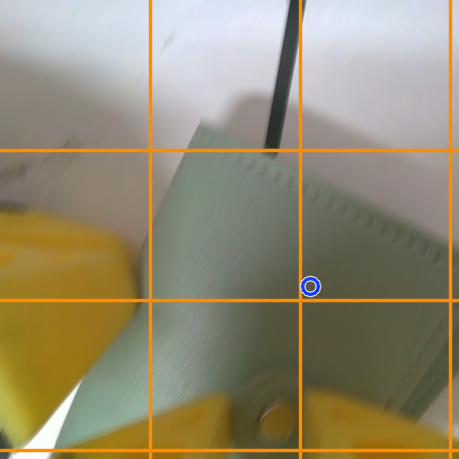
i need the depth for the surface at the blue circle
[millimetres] Approximately 90 mm.
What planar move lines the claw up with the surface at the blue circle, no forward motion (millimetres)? Needs 9 mm to the right and 27 mm up to point at the surface at the blue circle.
